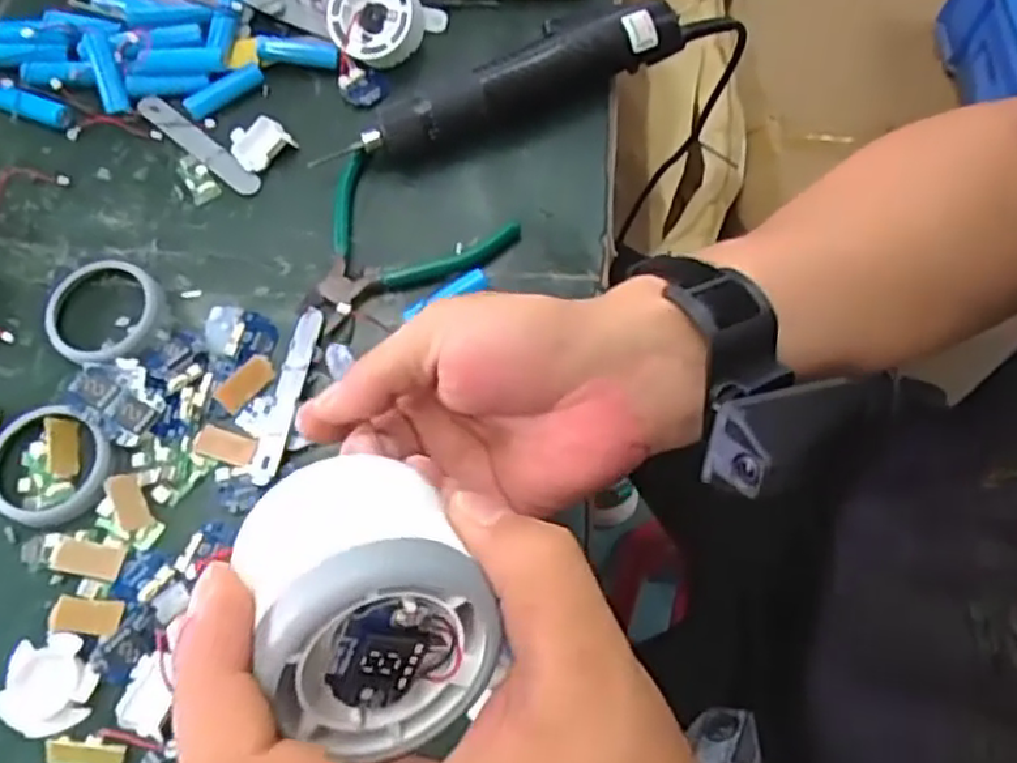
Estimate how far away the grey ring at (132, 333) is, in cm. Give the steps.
Opposite edges: (44, 312), (166, 312)
Real size ≈ 6.5 cm
Size in pixels = 166 − 44 = 122 px
Focal length ≈ 860 px
Depth = focal length × real size / size in pixels = 860 × 6.5 / 122 = 45.8 cm
